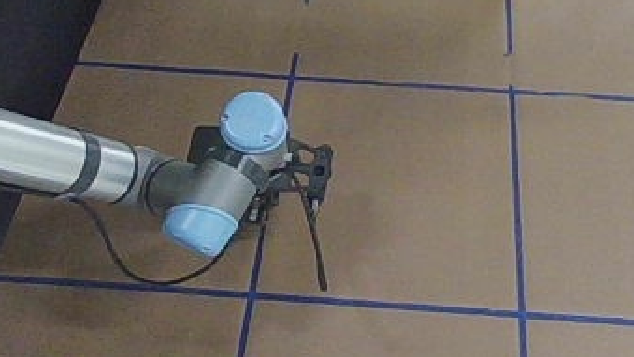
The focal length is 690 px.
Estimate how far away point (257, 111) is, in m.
0.811
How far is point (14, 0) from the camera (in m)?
1.215
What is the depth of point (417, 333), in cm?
99.0
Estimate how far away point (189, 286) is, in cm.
103.1
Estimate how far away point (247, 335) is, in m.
0.990
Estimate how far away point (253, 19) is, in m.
1.338
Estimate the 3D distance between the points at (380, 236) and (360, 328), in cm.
14.4
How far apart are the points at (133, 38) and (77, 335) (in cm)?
55.5
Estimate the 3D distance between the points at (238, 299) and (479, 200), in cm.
40.5
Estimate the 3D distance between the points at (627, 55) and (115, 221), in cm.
94.5
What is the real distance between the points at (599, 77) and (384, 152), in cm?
42.3
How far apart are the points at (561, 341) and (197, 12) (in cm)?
88.4
